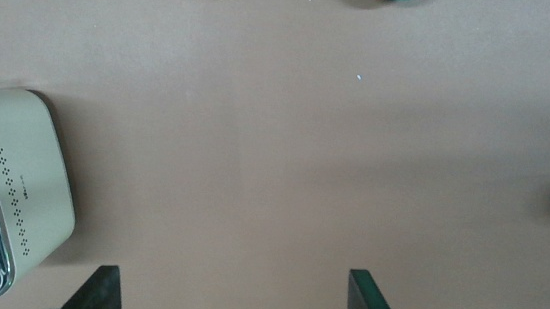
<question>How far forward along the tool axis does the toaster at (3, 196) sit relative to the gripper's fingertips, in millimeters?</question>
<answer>Still 291 mm.</answer>
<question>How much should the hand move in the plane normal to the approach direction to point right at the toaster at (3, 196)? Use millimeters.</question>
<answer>Move the gripper 294 mm left and 27 mm down.</answer>
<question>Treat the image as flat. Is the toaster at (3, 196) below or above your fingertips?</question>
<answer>The toaster at (3, 196) appears above the fingertips in the image.</answer>
